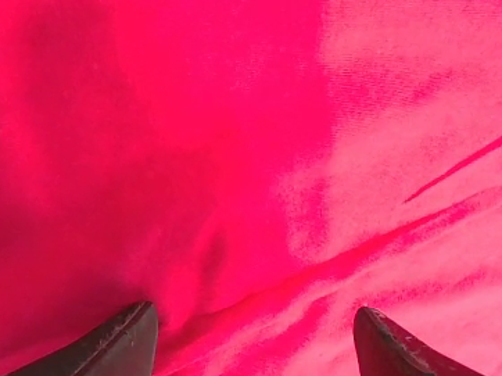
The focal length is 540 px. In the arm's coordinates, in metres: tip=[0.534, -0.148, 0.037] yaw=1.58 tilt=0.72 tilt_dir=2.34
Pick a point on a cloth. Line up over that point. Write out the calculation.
Cloth: pixel (262, 122)
Going straight down, the gripper lands at: (224, 293)
Offset right in the image ≈ 0.011 m
Offset up in the image ≈ 0.050 m
Image right, in the arm's axes = (cos(yaw), sin(yaw)) = (cos(1.58), sin(1.58)) = (-0.009, 1.000)
Image up, in the arm's axes = (-sin(yaw), cos(yaw)) = (-1.000, -0.009)
Move = offset right × image right + offset up × image up = 0.011 × (-0.009, 1.000) + 0.050 × (-1.000, -0.009) = (-0.050, 0.011) m
Target = tip + move = (0.534, -0.148) + (-0.050, 0.011) = (0.484, -0.137) m
Distance to move = √((-0.050)² + 0.011²) = 0.051 m
Already lined up (within 0.02 m)? 0.051 ≥ 0.02, so no
